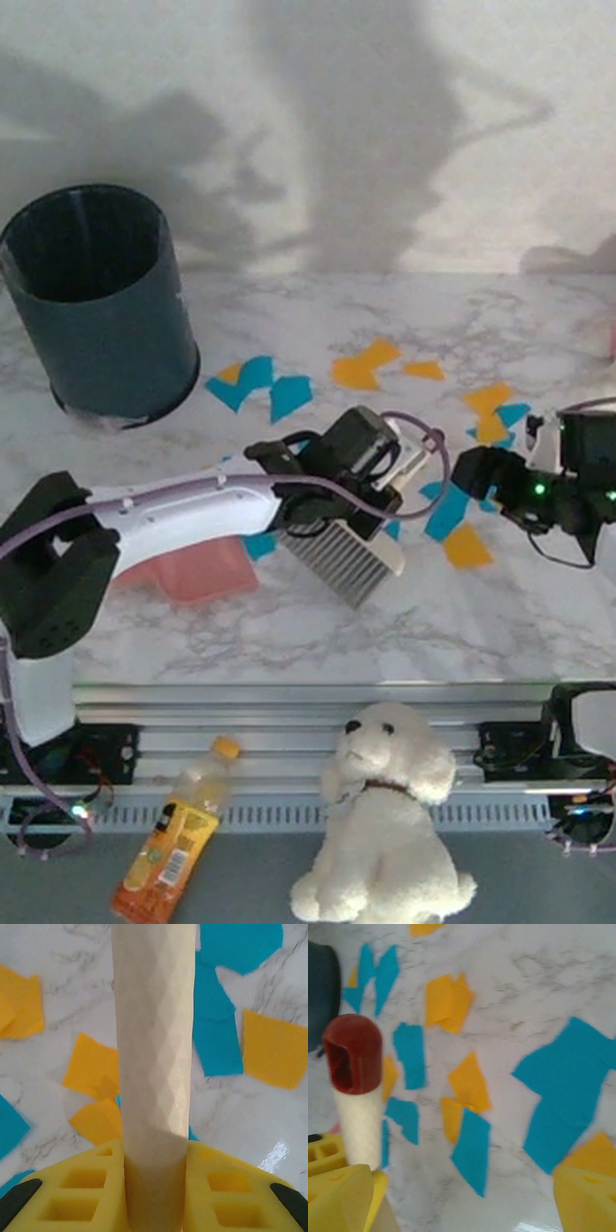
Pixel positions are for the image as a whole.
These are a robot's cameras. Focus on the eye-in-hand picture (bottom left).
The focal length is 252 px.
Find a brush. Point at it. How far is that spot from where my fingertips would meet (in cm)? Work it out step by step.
Where the fingertips would meet: pixel (156, 1155), depth ~ 9.5 cm
Brush: pixel (155, 1020), depth ~ 6.1 cm
Ahead = object depth - fingertip depth = 6.1 - 9.5 = -3.4 cm
Right of the fingertips ~ -0.1 cm
Down from the fingertips ~ -4.3 cm
Straight-line distance = sqrt(ahead**2 + right**2 + down**2) = sqrt((-3.4)**2 + (-0.1)**2 + (-4.3)**2) = 5.5 cm
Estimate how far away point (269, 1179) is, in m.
0.070
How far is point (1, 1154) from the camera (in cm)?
17.5
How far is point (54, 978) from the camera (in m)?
0.196
